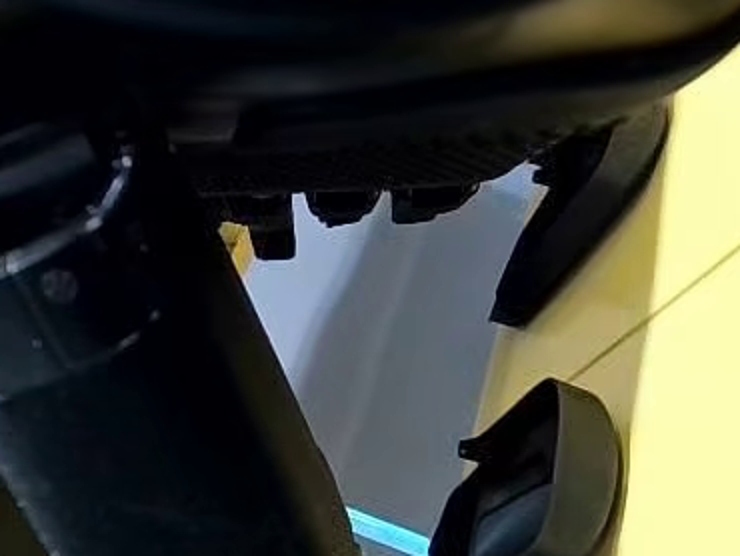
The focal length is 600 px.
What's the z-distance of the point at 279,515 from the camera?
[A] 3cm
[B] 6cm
B
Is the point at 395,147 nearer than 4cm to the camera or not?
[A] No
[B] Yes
A
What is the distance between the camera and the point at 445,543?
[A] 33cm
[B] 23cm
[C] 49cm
C
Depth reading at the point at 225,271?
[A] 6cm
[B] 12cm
A
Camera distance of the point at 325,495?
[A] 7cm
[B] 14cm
A
